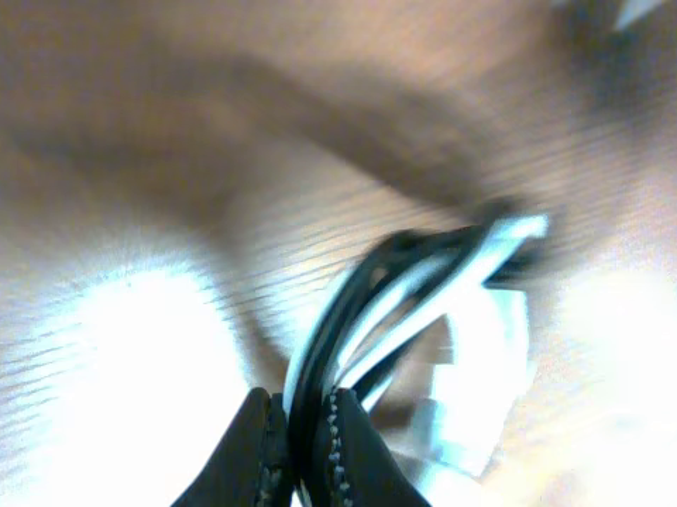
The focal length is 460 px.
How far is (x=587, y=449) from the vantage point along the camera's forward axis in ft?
0.80

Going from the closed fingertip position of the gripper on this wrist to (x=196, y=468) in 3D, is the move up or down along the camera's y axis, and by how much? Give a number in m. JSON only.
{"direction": "down", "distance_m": 0.041}

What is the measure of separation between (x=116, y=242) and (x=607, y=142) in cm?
19.7

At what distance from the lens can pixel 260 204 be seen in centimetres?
14.5

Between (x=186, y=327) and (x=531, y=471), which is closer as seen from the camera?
(x=186, y=327)

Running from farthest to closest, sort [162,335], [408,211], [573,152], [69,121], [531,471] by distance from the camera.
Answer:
[531,471]
[573,152]
[408,211]
[162,335]
[69,121]

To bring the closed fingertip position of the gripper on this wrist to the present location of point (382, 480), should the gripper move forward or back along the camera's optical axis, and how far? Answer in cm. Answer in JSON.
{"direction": "back", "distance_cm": 3.4}

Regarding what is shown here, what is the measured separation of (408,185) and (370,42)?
4.9 cm

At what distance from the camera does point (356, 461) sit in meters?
0.07

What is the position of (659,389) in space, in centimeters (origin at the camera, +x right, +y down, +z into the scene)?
(17.1, 7.3, 25.6)

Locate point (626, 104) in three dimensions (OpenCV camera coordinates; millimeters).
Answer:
(121, -63, 201)

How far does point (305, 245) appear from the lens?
155 mm

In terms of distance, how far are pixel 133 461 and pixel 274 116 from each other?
0.12 m

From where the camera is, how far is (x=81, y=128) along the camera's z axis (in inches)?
4.72

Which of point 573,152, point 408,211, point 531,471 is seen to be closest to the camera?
point 408,211

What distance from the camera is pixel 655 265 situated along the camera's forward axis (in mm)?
232

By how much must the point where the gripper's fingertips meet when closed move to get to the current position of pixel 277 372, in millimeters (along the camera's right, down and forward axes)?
(-13, 8, 65)

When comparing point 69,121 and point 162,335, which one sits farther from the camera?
point 162,335

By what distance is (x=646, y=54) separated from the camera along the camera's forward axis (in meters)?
0.20

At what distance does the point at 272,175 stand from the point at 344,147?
26 mm

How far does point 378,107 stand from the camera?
0.15 m

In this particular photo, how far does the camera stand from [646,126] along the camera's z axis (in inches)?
8.21

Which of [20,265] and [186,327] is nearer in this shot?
[20,265]

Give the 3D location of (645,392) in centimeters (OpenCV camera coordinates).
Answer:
(16.1, 7.3, 25.2)

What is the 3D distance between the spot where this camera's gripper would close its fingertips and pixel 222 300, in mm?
63

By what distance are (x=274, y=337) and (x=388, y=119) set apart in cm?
8.4

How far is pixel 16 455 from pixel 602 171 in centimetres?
24.3
